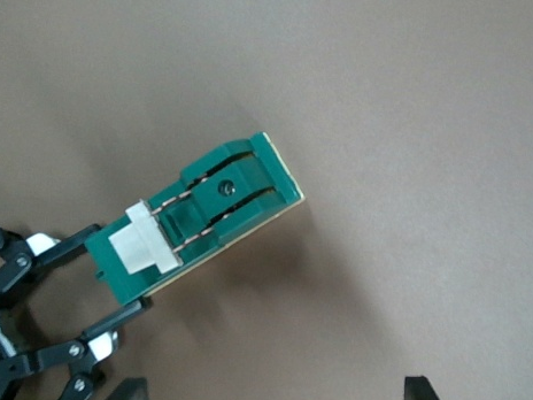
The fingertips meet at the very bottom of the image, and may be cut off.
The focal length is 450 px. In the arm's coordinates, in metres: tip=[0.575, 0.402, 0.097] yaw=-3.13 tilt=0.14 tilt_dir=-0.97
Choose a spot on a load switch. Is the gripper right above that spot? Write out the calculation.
Load switch: pixel (208, 213)
Going straight down, the gripper lands at: (299, 329)
Offset right in the picture ~ -0.041 m
Offset up in the picture ~ 0.070 m
Picture right, in the arm's axes = (cos(yaw), sin(yaw)) = (cos(-3.13), sin(-3.13)) = (-1.000, -0.012)
Picture up, in the arm's axes = (-sin(yaw), cos(yaw)) = (0.012, -1.000)
Move = offset right * picture right + offset up * picture up = -0.041 * (-1.000, -0.012) + 0.070 * (0.012, -1.000) = (0.042, -0.070) m
Target = tip + move = (0.575, 0.402) + (0.042, -0.070) = (0.617, 0.332) m
Distance to move = sqrt(0.042**2 + (-0.070)**2) = 0.082 m
Lined up (within 0.02 m)? 0.082 >= 0.02, so no
